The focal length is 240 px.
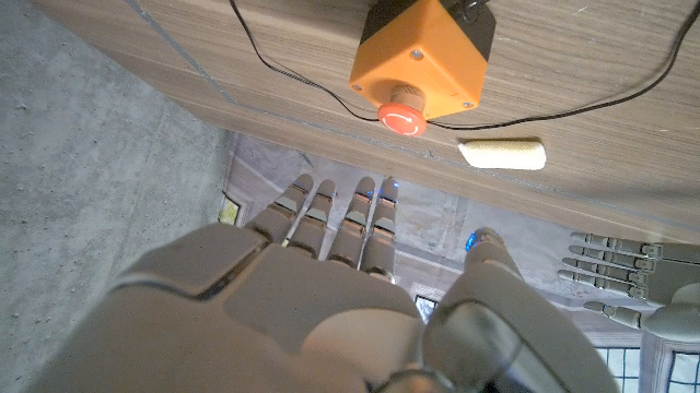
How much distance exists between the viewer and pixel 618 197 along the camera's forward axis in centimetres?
42.8

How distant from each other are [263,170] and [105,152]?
0.347 metres

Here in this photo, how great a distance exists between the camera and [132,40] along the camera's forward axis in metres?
0.372

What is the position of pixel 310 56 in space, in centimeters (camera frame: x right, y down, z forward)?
(-5.2, -16.2, 28.5)

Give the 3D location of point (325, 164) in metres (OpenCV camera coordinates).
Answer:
(-0.090, -0.118, 0.760)

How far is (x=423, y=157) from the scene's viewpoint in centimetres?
50.6

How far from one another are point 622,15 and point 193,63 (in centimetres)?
50.0

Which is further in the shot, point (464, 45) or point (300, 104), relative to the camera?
point (300, 104)

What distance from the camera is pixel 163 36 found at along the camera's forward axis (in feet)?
1.097

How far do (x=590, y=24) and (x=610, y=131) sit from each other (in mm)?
162

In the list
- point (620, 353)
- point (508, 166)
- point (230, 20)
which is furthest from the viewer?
point (620, 353)

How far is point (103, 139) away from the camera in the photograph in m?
0.490

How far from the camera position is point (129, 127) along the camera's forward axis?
53.6 centimetres

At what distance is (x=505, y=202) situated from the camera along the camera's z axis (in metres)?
0.662

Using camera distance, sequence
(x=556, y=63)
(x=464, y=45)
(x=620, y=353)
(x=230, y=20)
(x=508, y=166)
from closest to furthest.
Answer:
(x=464, y=45) → (x=556, y=63) → (x=230, y=20) → (x=508, y=166) → (x=620, y=353)

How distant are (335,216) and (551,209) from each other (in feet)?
1.868

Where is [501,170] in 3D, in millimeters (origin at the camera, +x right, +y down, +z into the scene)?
(280, -60, 462)

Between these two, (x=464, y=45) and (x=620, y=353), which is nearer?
(x=464, y=45)

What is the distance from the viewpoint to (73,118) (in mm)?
435

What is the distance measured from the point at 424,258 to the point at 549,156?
42.9cm

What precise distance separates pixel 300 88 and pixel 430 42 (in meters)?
0.268

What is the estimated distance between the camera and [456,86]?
0.163m
